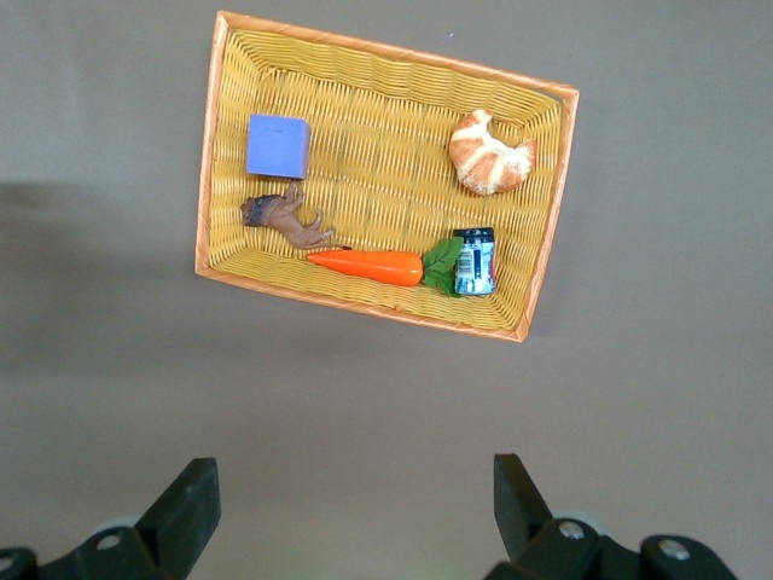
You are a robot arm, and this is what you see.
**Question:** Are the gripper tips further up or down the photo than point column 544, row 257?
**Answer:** In the photo, the gripper tips appear further down.

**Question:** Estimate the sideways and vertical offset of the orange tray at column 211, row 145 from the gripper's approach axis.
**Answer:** Move the gripper 17.7 centimeters left and 17.7 centimeters up.

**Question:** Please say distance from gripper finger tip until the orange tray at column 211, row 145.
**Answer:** Estimated at 44.1 centimeters.

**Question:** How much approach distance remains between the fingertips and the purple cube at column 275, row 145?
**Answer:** About 36.7 centimeters, forward only.

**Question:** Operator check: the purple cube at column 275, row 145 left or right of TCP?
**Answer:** From what I can see, left.

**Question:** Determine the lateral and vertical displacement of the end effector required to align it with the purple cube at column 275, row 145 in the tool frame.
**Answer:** Aligning the claw with the purple cube at column 275, row 145 in the end effector's frame takes 10.9 centimeters left and 17.8 centimeters up.

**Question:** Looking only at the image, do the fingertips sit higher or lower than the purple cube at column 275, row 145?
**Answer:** The fingertips are lower in the image.

